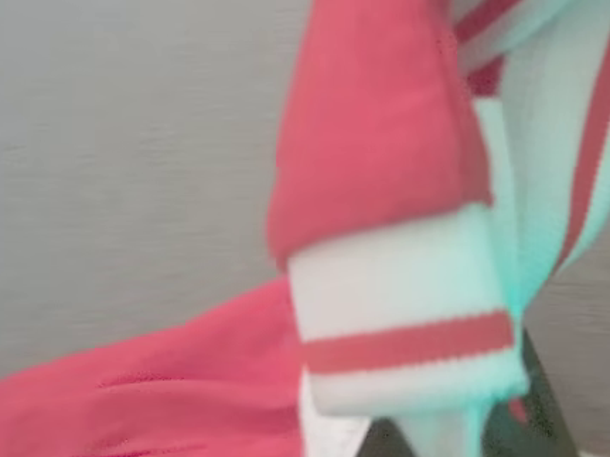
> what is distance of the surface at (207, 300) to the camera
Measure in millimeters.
302 mm
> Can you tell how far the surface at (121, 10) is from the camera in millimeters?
424 mm
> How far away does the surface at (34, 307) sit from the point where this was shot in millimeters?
347 mm
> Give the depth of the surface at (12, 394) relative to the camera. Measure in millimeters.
297 mm
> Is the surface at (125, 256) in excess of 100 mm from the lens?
Yep
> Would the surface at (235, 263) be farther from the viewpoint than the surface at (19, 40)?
Nope
